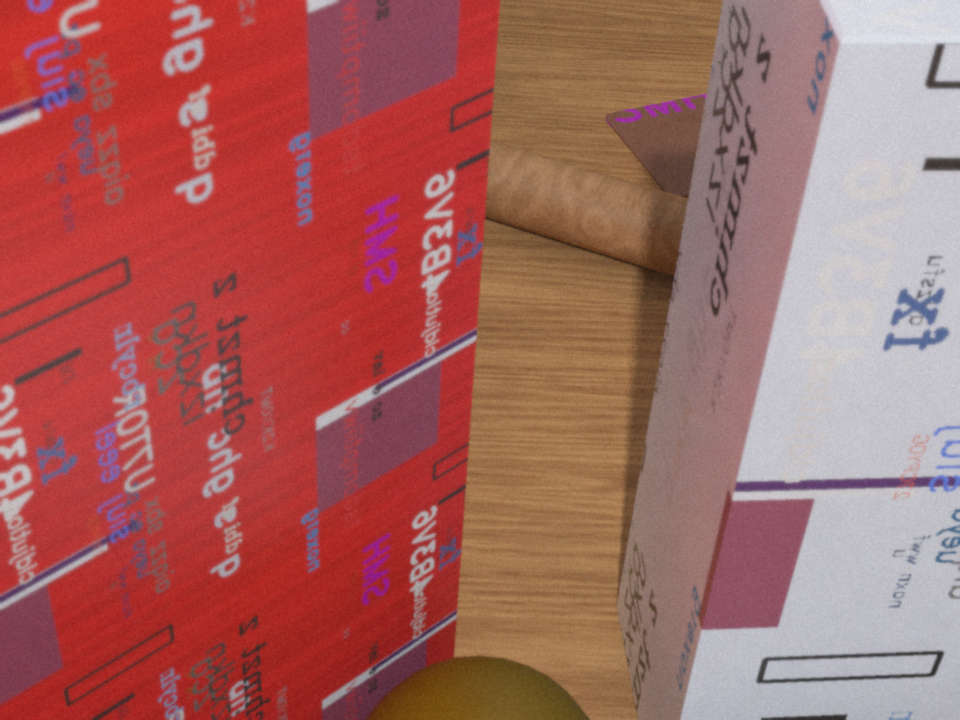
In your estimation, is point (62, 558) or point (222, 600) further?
point (222, 600)

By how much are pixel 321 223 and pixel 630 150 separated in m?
0.335

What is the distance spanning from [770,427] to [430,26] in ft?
0.315

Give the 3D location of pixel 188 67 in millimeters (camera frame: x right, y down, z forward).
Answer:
(-39, -39, 215)

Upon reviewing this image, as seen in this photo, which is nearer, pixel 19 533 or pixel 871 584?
pixel 19 533

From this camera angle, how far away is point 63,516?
0.247m

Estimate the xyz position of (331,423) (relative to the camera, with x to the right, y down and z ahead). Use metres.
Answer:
(-0.026, 0.011, 0.283)

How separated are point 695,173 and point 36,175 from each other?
154 mm

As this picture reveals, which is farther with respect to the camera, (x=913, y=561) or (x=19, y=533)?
(x=913, y=561)

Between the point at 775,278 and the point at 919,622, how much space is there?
10.0 centimetres

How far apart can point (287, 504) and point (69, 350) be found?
0.069m

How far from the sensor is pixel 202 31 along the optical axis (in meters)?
0.214

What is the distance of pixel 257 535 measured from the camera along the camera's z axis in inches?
11.25

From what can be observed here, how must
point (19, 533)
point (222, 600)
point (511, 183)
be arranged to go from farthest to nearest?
point (511, 183) → point (222, 600) → point (19, 533)

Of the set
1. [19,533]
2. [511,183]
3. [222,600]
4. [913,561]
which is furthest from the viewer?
[511,183]

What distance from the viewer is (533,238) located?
1.748 feet

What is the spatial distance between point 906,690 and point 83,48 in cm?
23.0

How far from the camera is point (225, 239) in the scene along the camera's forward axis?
0.782 feet

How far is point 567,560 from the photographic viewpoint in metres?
0.430

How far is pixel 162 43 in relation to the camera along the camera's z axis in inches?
8.26

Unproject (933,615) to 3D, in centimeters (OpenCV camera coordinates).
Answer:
(9.3, 5.2, 32.8)

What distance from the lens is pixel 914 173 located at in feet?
0.820

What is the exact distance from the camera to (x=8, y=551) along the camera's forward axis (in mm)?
243
